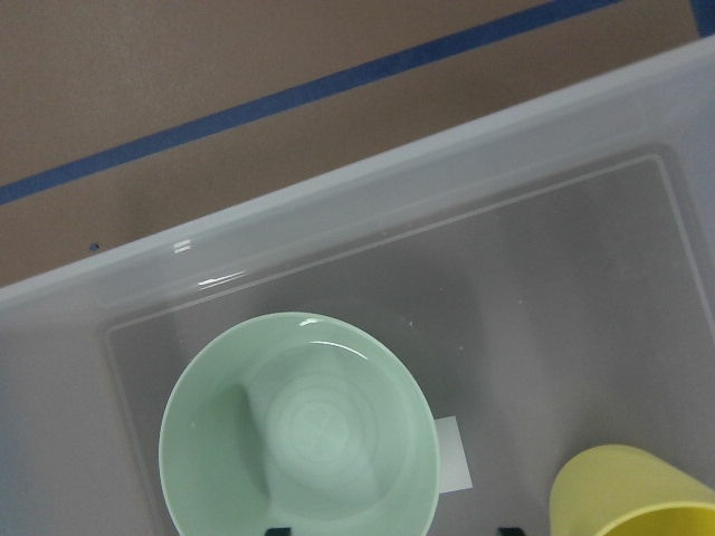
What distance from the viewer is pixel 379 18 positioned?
0.829ft

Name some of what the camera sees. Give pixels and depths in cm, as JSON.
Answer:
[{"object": "mint-green bowl", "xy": [296, 429], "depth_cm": 26.0}, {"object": "yellow cup", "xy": [626, 491], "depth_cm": 17.9}]

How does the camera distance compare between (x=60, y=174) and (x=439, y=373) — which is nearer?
(x=439, y=373)

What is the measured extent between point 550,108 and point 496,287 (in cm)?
11.6

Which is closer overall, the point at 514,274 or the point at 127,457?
the point at 514,274

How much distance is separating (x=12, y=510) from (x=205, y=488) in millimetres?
141

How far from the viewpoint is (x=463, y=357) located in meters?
0.247

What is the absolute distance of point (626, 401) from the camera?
234mm

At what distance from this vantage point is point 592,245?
0.773ft

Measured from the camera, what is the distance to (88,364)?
0.282 meters

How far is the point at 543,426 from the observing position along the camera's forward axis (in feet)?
0.788

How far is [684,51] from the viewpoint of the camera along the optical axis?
0.134 m

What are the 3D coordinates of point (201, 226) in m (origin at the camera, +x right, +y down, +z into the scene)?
(-0.047, -0.013, 0.155)

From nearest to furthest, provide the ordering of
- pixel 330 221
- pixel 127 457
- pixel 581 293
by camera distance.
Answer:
pixel 581 293 → pixel 330 221 → pixel 127 457

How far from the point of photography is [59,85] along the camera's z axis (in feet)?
0.934

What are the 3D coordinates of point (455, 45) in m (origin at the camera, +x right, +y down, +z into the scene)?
(0.046, -0.107, 0.247)

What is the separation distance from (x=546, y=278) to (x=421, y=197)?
0.069m

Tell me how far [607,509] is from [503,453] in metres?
0.071
